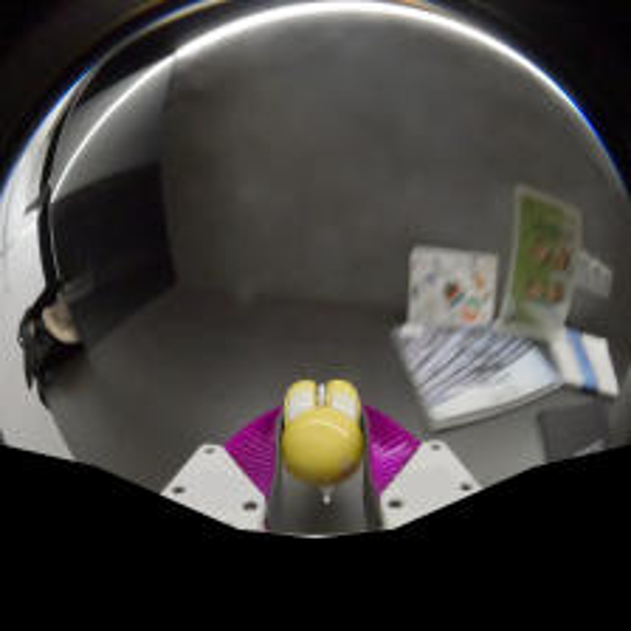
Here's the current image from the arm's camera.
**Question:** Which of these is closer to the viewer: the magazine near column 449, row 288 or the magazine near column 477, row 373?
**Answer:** magazine near column 477, row 373

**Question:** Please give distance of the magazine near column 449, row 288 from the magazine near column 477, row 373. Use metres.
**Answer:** 0.193

